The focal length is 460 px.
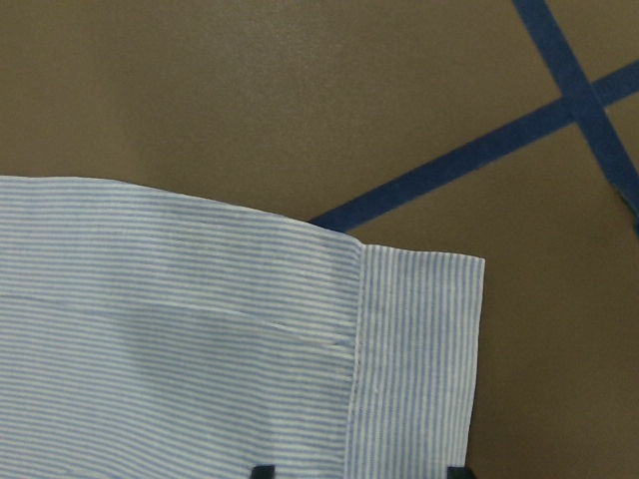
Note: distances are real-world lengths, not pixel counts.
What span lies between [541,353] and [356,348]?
65mm

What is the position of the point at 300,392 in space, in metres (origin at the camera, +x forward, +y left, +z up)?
(0.167, 0.007, -0.056)

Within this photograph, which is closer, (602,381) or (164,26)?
(602,381)

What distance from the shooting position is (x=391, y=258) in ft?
0.551

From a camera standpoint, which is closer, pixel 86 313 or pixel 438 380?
pixel 438 380

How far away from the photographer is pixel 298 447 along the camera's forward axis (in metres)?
0.164

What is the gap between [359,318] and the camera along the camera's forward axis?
167 mm

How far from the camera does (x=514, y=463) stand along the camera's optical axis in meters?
0.162

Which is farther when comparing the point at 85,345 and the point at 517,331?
the point at 85,345

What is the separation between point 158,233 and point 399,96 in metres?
0.108

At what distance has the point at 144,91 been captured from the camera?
0.618 feet

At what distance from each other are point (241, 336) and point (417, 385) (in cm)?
6.7

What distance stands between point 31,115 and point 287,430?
0.167 metres

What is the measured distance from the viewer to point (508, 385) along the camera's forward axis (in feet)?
0.537

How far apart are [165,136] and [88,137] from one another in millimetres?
34

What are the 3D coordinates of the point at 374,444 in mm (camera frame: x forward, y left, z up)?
(160, -19, -72)

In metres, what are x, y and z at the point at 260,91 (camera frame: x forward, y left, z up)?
(0.181, 0.024, 0.058)

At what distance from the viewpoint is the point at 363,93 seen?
6.90 inches

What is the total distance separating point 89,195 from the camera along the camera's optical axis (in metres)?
0.190

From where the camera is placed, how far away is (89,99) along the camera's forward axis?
0.192 meters

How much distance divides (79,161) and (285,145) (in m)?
0.088
